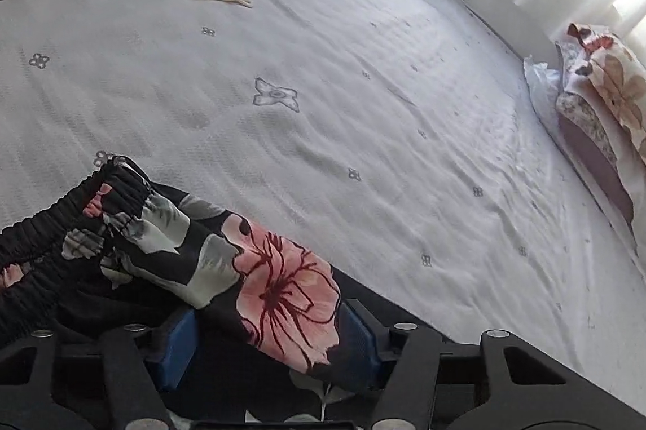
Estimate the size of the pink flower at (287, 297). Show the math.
True span ≈ 6.2 cm
Edge pixels: (275, 234), (301, 371)
Apparent span = √((301 - 275)² + (371 - 234)²) = 139 px
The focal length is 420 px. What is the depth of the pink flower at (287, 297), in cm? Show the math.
Distance = focal length · true span / apparent span = 420 · 6.2 / 139 = 18.7 cm
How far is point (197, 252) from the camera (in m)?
0.159
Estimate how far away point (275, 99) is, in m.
0.310
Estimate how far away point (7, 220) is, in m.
0.161
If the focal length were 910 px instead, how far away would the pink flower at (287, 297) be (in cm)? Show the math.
Distance = focal length · true span / apparent span = 910 · 6.2 / 139 = 40.6 cm
